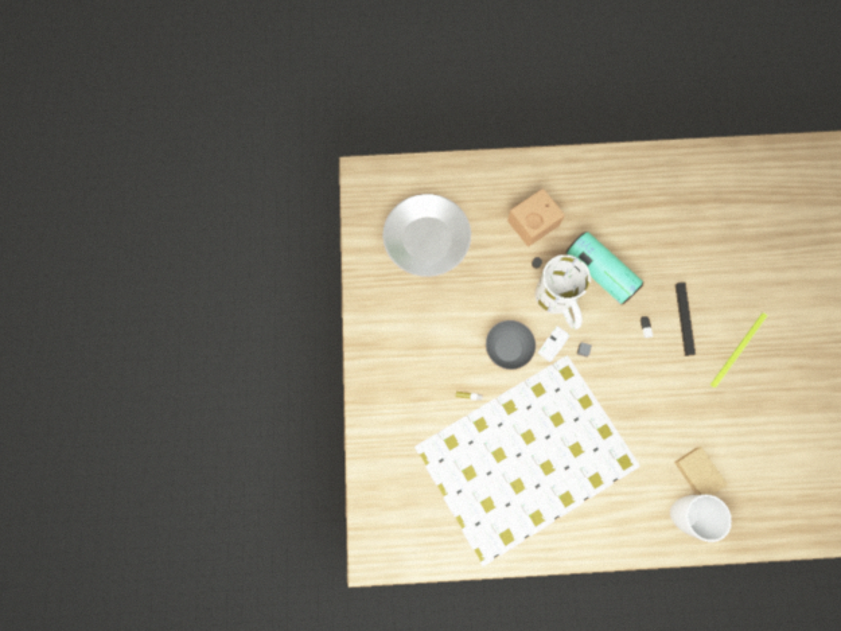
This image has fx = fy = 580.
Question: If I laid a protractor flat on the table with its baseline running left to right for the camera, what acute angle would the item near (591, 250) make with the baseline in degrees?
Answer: Approx. 46 deg.

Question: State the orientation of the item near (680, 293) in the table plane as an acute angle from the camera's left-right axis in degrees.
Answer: Approx. 89 deg.

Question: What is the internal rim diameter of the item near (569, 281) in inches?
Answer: Approx. 2.8 inches.

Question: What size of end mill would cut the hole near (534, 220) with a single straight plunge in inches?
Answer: Approx. 1.2 inches.

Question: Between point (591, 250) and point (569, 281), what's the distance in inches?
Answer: Approx. 2.6 inches.

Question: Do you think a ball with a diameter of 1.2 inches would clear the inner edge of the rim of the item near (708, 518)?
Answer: Yes.

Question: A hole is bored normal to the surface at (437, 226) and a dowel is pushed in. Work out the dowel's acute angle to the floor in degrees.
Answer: Approx. 89 deg.

